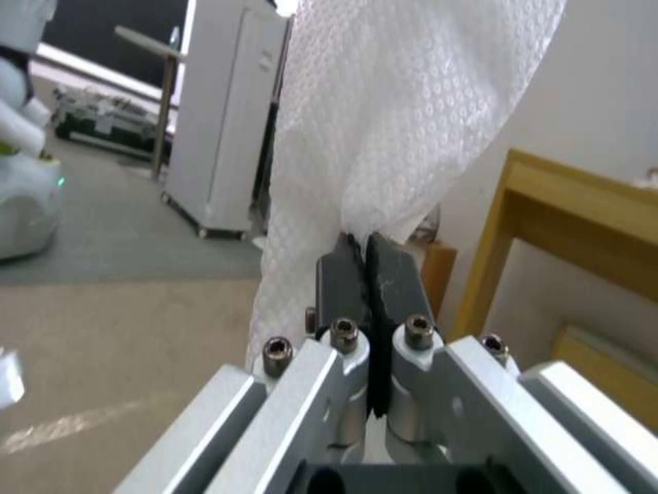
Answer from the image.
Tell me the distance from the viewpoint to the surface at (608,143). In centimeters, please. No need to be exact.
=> 144
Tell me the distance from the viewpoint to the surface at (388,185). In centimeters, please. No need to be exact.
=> 13
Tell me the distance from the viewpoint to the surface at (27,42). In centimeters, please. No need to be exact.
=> 109
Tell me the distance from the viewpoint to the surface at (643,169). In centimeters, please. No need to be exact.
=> 137
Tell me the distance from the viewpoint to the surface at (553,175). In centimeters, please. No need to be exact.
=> 116
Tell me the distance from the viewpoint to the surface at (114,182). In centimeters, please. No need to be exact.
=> 214
